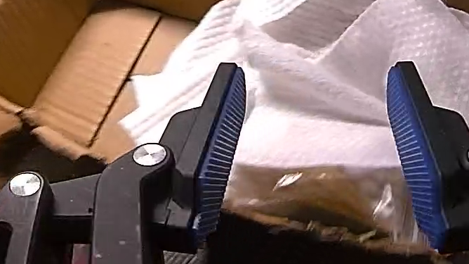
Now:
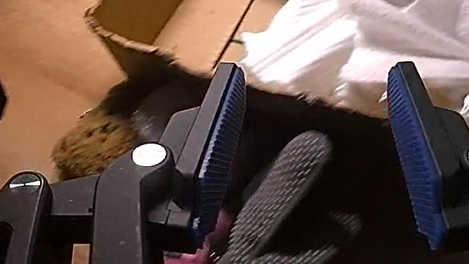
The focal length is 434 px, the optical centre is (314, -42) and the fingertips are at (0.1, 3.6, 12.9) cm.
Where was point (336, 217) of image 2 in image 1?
out of view
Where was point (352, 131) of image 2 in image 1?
[238, 234]
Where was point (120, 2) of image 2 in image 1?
[1, 40]
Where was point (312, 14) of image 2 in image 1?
[207, 58]
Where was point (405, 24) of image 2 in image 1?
[314, 81]
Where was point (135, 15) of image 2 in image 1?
[20, 53]
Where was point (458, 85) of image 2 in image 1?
[373, 173]
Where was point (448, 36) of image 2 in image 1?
[371, 95]
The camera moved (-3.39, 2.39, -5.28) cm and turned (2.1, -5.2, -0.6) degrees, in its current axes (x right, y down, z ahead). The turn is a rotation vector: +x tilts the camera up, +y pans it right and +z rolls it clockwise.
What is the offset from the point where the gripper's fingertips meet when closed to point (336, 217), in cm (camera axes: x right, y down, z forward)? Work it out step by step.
Same point in image 1: out of view, so can't triangulate
Depth ≈ 17.2 cm
Right of the camera ≈ 1.0 cm
Down from the camera ≈ 11.8 cm
Offset = (right, down, depth) - fingertips = (1.0, 11.8, 17.2) - (0.1, 3.6, 12.9) = (0.9, 8.2, 4.3) cm
Is that point where the fingertips would close? no
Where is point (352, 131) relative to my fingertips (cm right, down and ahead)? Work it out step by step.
Same point in image 1: (238, 234)
Lens distortion: too large to triangulate
Depth ≈ 19.4 cm
Right of the camera ≈ 1.8 cm
Down from the camera ≈ 8.2 cm
Offset = (right, down, depth) - fingertips = (1.8, 8.2, 19.4) - (0.1, 3.6, 12.9) = (1.7, 4.6, 6.5) cm
Is that point where the fingertips would close? no
